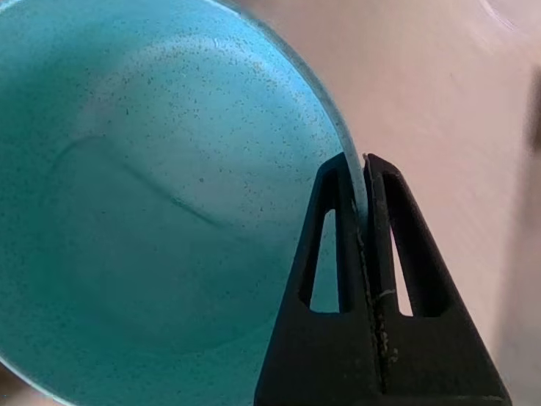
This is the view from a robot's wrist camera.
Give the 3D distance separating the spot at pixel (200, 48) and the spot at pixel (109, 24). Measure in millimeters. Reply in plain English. Around 27 mm, point to point.
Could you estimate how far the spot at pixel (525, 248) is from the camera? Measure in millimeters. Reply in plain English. Depth: 510 mm.
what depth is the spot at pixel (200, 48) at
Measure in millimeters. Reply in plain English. 151 mm from the camera.
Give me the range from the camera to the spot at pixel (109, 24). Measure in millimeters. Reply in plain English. The camera is 140 mm from the spot at pixel (109, 24).
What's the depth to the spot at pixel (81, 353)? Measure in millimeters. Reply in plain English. Looks like 159 mm.
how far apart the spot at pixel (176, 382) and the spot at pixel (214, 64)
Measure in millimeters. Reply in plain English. That's roughly 104 mm.
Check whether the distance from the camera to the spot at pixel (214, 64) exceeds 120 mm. Yes.
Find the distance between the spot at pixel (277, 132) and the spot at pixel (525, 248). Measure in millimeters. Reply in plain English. 461 mm or so.
